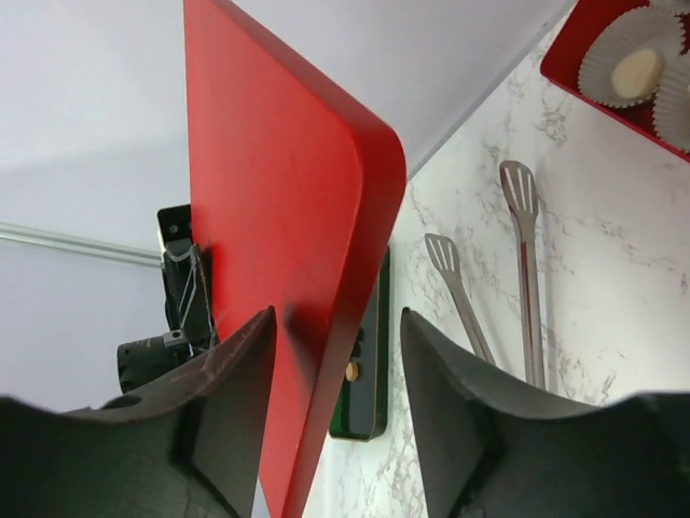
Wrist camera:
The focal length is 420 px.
Along the camera's viewing axis, the chocolate at (636, 71) is 308 mm out.
Measured in 3D, the distance from the chocolate at (636, 71) to the surface at (195, 464) is 381 mm.
The surface at (195, 464) sits 67 mm from the camera.
Of the surface at (688, 277) and the surface at (488, 154), the more remote from the camera is the surface at (488, 154).
Depth comparison of the surface at (394, 272) and the surface at (176, 42): the farther is the surface at (394, 272).
The surface at (82, 172) lies at a distance from the surface at (688, 277) of about 814 mm.
The range from the camera to the surface at (181, 266) is 340 mm.
Looking through the camera, the surface at (82, 172) is about 709 mm away.
